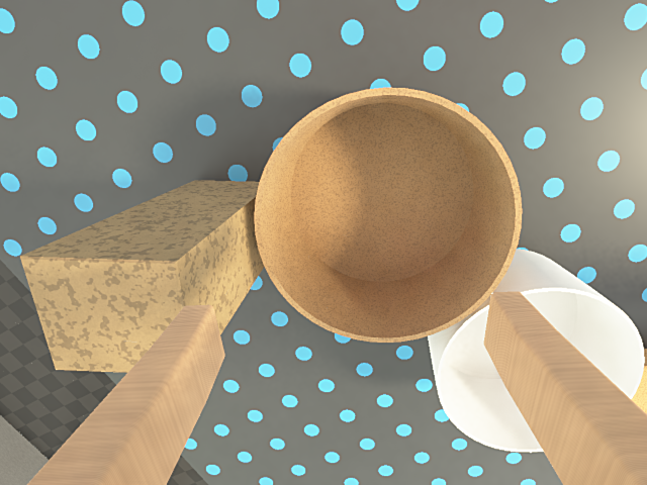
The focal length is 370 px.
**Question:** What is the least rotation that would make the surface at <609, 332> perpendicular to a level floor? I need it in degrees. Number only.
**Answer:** 3

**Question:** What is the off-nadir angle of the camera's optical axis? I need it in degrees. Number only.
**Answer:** 21

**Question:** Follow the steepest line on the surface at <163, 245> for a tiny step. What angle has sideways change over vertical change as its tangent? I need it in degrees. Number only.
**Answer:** 0

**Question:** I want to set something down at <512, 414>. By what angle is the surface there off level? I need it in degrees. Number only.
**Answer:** 87

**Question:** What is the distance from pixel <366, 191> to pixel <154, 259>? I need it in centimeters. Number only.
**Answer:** 16.6

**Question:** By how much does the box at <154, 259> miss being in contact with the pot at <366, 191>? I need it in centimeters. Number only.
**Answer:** 0.7

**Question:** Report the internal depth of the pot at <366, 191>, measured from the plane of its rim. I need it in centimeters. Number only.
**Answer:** 7.3

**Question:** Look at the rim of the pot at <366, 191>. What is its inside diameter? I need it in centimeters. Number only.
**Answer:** 14.2

